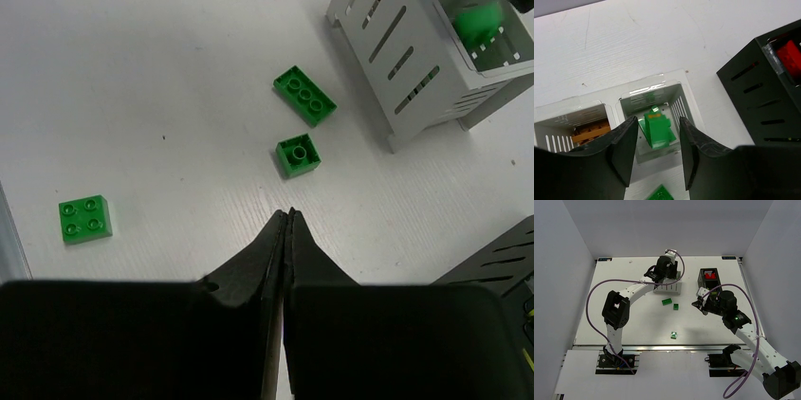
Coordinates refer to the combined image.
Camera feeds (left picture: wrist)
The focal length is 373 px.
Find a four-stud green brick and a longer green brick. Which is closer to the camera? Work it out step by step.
Four-stud green brick: pixel (85, 218), depth ≈ 29.4 cm
Longer green brick: pixel (306, 97), depth ≈ 39.2 cm
Comparison: 29.4 < 39.2
Answer: four-stud green brick
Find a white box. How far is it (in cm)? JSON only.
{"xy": [379, 49], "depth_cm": 36.9}
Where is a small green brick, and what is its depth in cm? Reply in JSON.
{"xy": [299, 154], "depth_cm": 36.4}
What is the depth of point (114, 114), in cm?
34.5
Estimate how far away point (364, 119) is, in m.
0.404
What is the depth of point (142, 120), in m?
0.349
